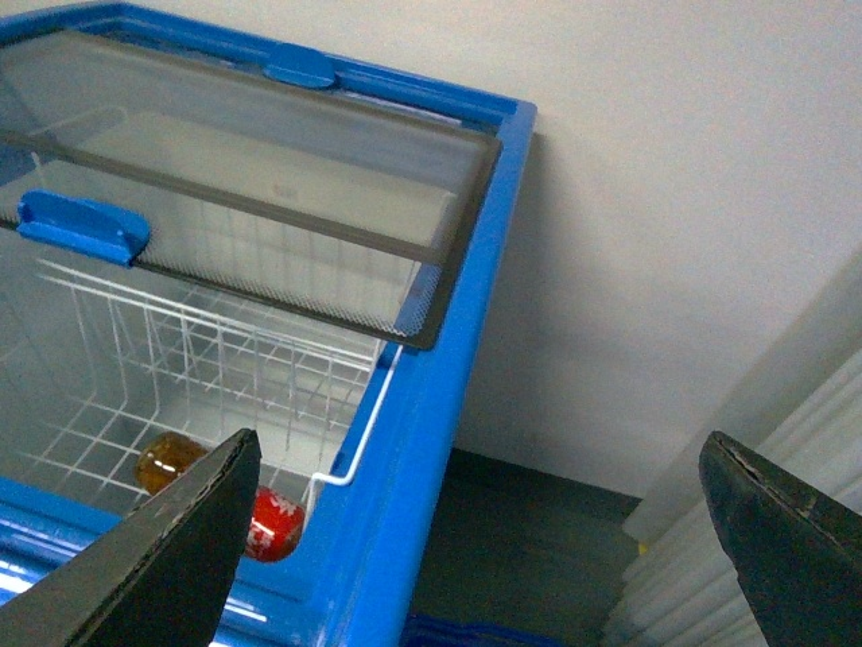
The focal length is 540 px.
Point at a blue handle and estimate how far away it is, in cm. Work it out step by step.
Location: (90, 228)
Edges: (17, 206), (146, 243)
Apparent size = √((146 − 17)² + (243 − 206)²) = 134 px
Real size ≈ 8.3 cm
Depth = focal length × real size / apparent size = 540 × 8.3 / 134 = 33.4 cm
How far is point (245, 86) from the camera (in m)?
0.563
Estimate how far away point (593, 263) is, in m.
0.727
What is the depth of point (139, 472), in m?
0.521
